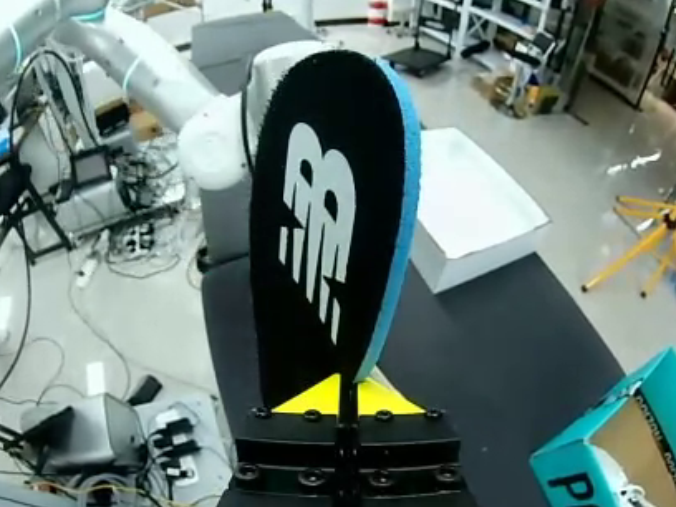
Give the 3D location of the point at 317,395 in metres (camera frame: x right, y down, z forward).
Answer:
(-0.007, 0.043, 0.102)

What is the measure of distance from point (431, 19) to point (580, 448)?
4009 mm

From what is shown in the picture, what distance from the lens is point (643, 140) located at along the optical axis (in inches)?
110.43

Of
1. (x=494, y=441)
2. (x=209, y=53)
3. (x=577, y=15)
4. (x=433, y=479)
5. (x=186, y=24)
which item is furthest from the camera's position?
(x=186, y=24)

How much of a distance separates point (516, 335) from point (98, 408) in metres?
1.179

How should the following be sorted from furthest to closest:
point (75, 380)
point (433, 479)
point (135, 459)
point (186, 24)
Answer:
point (186, 24)
point (75, 380)
point (135, 459)
point (433, 479)

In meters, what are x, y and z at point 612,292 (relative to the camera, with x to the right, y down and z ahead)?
(1.541, 0.224, 1.527)

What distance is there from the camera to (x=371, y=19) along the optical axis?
4.400 meters

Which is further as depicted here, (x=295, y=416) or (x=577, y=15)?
(x=577, y=15)

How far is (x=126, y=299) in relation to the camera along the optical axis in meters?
1.497

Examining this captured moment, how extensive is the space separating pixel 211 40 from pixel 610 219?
287.5 cm

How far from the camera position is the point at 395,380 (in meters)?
0.537

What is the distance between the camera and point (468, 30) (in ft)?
11.536

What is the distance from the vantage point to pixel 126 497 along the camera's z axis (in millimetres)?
790

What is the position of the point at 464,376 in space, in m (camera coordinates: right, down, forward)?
(0.211, 0.207, 0.535)

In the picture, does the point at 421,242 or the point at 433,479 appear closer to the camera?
the point at 433,479

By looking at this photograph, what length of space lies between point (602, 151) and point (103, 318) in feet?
13.076

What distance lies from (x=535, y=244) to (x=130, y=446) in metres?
1.303

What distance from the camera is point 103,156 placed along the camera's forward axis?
1503 mm

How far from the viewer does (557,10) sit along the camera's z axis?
87.03 inches

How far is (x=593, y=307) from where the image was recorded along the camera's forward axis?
147.9cm

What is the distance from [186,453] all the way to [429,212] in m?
1.044
